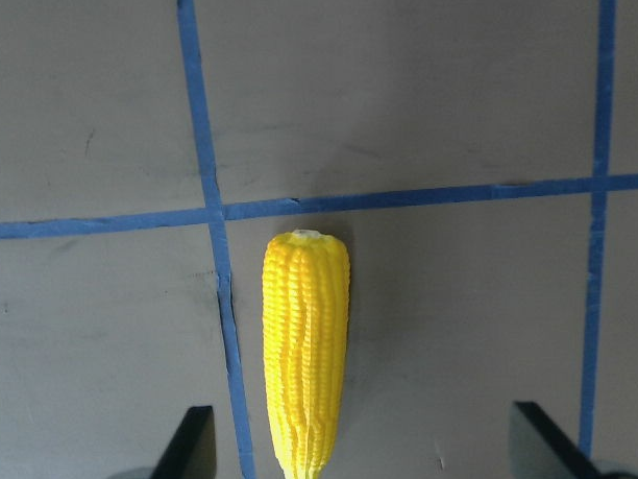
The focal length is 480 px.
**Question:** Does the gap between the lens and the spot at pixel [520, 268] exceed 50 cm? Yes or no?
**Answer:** No.

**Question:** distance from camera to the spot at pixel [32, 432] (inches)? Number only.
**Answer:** 13.4

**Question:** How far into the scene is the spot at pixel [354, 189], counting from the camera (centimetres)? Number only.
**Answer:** 29.7

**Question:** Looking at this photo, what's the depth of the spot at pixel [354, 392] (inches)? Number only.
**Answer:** 13.1

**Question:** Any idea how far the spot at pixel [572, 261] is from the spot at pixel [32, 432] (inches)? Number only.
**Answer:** 15.2

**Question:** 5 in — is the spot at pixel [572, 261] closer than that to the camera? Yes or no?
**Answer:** No.

